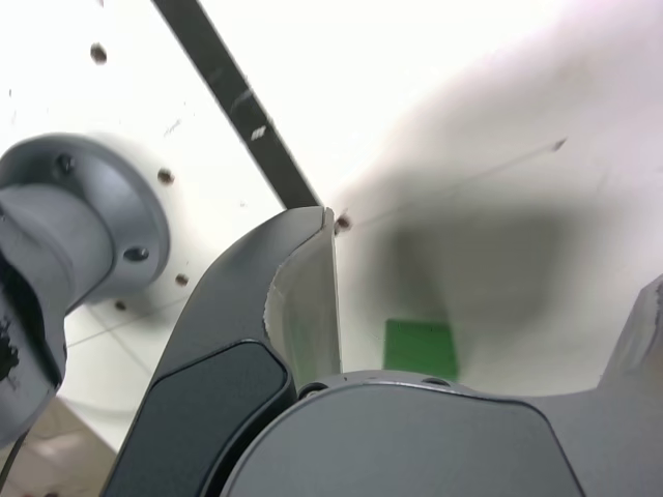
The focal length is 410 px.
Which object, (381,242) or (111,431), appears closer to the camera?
(381,242)

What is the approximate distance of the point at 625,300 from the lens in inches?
8.72

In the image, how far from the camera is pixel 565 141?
18.6cm

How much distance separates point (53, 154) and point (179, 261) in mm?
89

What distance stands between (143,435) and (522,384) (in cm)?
26.0

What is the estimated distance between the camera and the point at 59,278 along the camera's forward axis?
194 mm

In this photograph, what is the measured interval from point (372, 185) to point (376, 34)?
7.0cm

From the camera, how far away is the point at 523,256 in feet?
0.714

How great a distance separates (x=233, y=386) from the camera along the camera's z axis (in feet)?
0.218

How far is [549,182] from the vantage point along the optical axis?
0.197 metres

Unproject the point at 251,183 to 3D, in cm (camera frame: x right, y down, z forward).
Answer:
(-4.2, -3.6, 22.1)

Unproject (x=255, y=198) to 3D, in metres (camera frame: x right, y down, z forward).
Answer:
(-0.041, -0.028, 0.225)

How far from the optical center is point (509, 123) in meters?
0.186

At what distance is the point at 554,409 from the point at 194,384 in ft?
0.181

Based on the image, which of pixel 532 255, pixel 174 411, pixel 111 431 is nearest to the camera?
pixel 174 411

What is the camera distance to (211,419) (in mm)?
62

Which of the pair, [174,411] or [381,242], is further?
[381,242]

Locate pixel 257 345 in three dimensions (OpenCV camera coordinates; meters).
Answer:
(-0.013, 0.017, 0.073)

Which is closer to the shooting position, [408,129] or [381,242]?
[408,129]

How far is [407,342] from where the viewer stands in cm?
23.6

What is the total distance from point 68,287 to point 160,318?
0.087 meters

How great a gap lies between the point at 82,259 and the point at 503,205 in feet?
0.720

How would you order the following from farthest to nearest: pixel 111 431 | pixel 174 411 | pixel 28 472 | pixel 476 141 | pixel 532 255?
1. pixel 28 472
2. pixel 111 431
3. pixel 532 255
4. pixel 476 141
5. pixel 174 411
